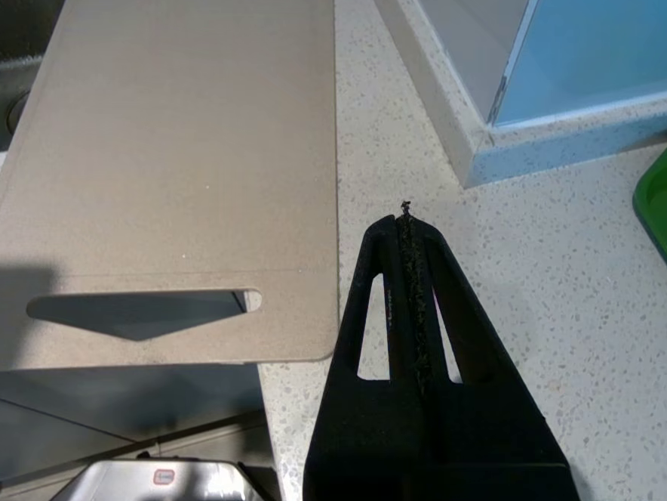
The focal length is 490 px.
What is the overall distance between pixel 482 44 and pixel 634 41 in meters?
0.090

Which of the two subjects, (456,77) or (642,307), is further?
(456,77)

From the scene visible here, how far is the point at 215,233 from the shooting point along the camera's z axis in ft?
1.135

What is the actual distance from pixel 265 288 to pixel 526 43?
21.6 cm

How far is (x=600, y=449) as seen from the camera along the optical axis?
0.265 metres

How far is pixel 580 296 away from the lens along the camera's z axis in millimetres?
310

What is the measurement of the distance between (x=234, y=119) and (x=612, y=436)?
0.341 m

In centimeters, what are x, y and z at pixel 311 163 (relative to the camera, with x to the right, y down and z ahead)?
(-1.6, -6.6, 36.9)

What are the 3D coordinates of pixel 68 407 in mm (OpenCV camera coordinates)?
(-374, 222, 703)

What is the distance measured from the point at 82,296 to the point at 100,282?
1.4cm

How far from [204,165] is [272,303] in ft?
0.418

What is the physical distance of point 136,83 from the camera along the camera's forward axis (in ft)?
1.374

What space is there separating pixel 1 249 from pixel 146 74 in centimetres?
18.2

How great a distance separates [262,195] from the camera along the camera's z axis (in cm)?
35.8

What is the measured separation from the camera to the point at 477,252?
32.9cm

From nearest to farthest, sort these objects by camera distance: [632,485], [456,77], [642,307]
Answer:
[632,485] → [642,307] → [456,77]

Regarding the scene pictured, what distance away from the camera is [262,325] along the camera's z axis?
31.4cm

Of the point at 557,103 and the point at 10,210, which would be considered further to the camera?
the point at 10,210

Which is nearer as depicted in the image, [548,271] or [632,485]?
[632,485]

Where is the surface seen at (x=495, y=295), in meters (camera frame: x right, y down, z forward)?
(0.106, 0.029, 0.314)

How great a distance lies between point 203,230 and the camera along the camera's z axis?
348mm

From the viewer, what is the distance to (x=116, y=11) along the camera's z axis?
463mm

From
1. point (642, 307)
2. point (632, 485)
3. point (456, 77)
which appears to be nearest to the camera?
point (632, 485)
